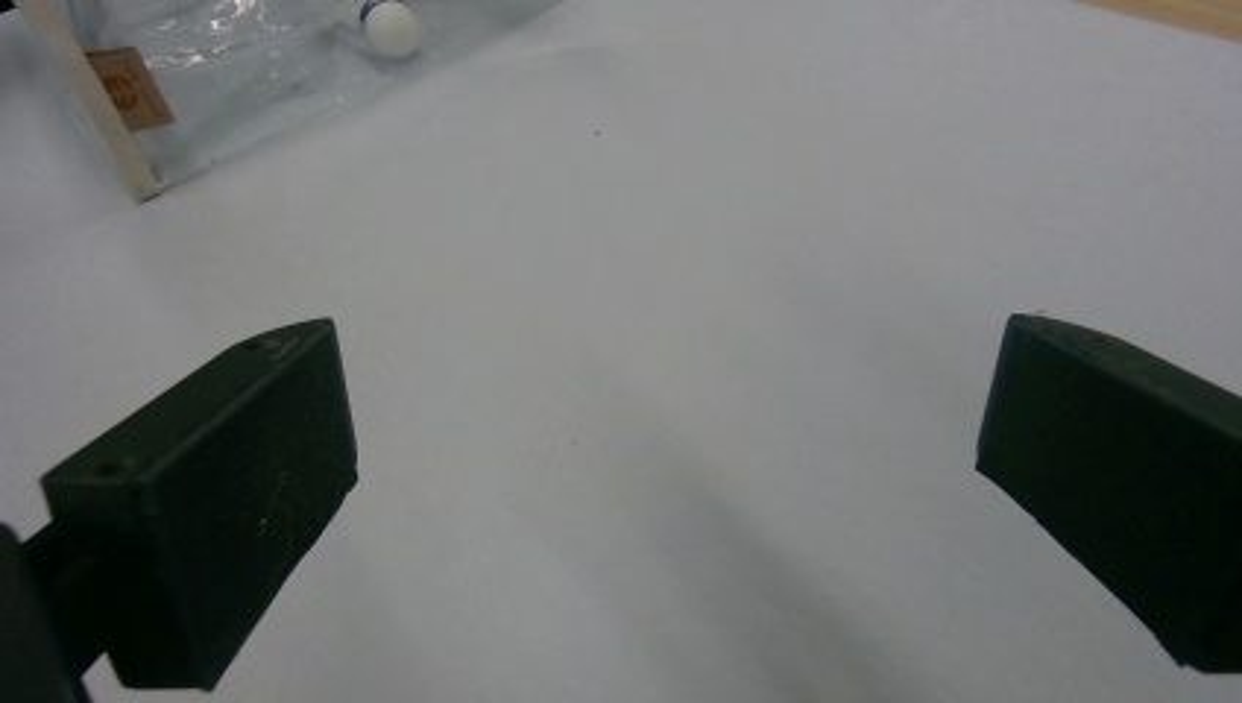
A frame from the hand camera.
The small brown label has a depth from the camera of 25.6 cm.
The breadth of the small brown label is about 1.8 cm.
